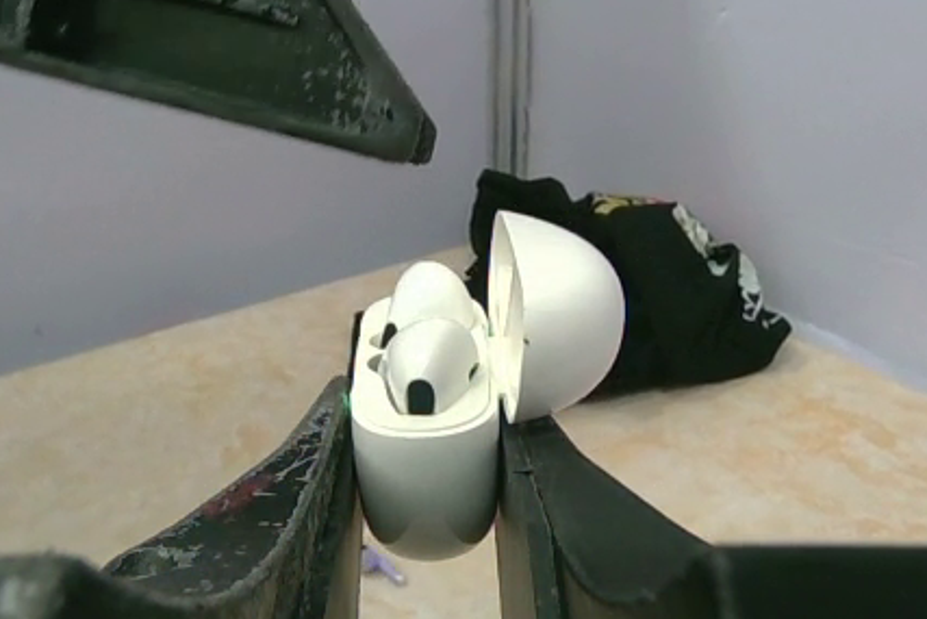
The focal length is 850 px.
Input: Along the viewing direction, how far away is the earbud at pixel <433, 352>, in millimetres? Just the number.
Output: 116
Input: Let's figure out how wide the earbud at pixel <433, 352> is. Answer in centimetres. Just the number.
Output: 1.4
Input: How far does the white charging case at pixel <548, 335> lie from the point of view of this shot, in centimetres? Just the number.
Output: 11.1
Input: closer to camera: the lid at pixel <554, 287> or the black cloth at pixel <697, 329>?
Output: lid
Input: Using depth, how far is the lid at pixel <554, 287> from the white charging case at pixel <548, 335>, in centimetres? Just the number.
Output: 0.7
